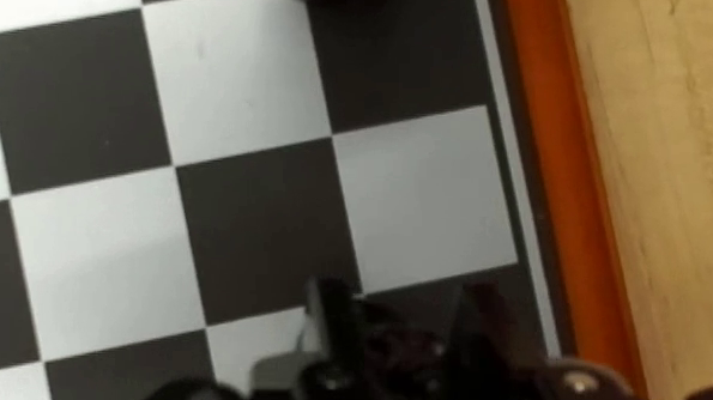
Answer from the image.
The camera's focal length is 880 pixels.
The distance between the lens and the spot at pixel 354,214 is 0.219 m.
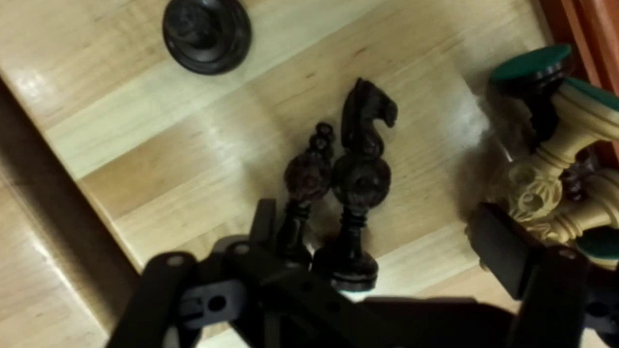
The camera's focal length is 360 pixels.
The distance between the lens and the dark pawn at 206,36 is 0.139 m.
